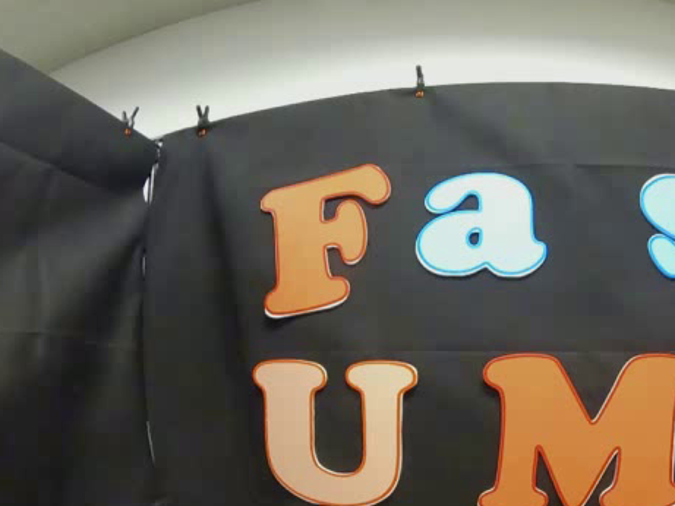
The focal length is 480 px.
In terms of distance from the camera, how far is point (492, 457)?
0.636 metres

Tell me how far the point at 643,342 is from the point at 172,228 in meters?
1.083

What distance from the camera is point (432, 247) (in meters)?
0.837

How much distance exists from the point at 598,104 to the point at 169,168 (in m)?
1.081

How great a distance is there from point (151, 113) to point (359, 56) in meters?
0.760

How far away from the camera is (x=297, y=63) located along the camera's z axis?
1.479 meters

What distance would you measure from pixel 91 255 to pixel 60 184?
0.205m

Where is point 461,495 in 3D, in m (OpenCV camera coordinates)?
(0.197, 0.434, 0.631)

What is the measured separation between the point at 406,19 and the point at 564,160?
1060mm

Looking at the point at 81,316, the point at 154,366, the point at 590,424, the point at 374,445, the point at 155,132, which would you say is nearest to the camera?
the point at 590,424

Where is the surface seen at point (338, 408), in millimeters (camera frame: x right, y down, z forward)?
(-1, 319, 804)

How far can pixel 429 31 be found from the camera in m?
1.429

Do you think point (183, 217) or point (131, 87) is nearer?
point (183, 217)

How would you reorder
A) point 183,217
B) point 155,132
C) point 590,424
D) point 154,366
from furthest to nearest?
point 155,132, point 183,217, point 154,366, point 590,424

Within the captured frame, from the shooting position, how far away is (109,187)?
110.5 centimetres

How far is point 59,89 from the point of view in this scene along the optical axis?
3.132 feet

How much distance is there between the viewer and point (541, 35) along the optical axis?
1.312 meters

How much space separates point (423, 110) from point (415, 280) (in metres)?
0.459

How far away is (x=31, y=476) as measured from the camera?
0.614 meters

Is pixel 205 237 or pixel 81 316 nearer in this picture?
pixel 81 316

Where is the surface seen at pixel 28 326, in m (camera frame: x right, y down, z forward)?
(-0.583, 0.116, 0.733)

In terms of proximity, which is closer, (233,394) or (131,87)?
(233,394)

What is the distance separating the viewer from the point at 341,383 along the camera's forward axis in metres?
0.818
